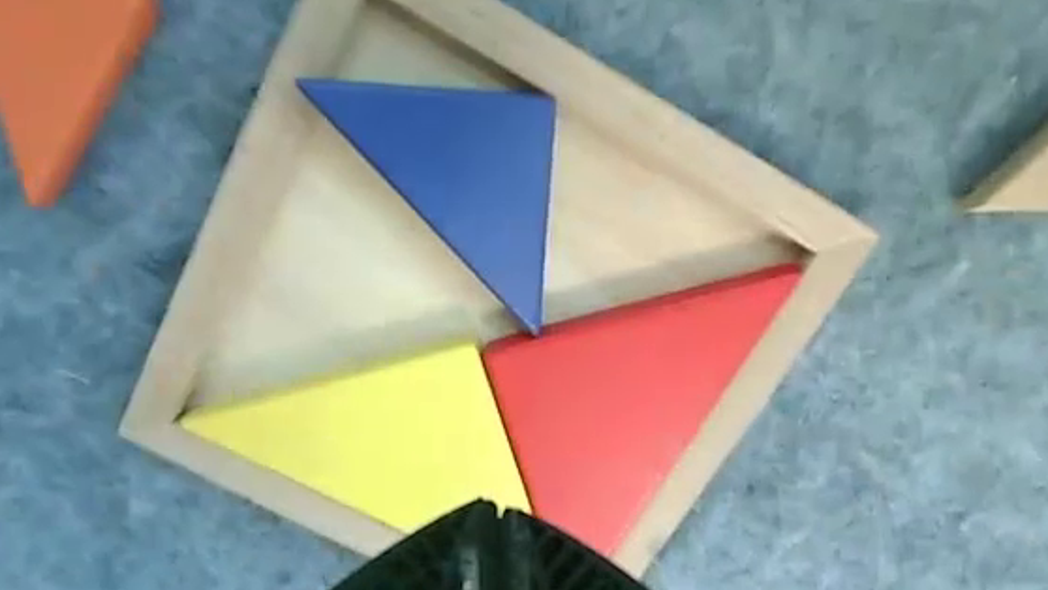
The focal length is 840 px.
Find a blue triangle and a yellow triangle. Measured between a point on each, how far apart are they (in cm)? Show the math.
Blue triangle: pixel (466, 153), depth ≈ 16.5 cm
Yellow triangle: pixel (404, 442), depth ≈ 18.7 cm
Offset in the image plane ≈ 6.0 cm
Depth offset = 18.7 − 16.5 = 2.2 cm
Straight-line distance = √(offset in the image plane² + depth offset²) = √(6.0² + 2.2²) = 6.4 cm
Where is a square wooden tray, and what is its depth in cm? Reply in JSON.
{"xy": [316, 275], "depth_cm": 18.2}
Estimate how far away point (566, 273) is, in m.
0.180
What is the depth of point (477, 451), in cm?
18.7
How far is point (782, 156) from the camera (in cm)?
17.5
